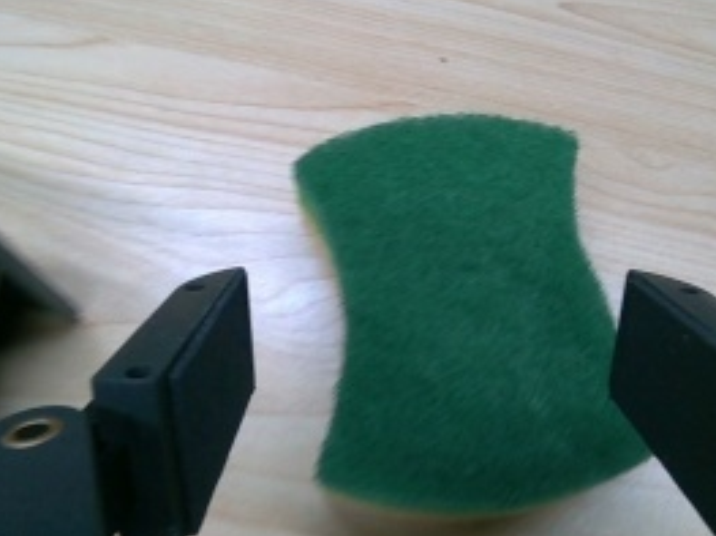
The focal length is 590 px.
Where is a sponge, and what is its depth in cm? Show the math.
Location: (480, 428)
Opposite edges: (345, 325), (606, 304)
Apparent span = √((606 − 345)² + (325 − 304)²) = 262 px
True span ≈ 5.9 cm
Depth = focal length × true span / apparent span = 590 × 5.9 / 262 = 13.3 cm
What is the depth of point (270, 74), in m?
0.20
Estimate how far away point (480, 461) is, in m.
0.12
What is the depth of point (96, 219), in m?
0.18
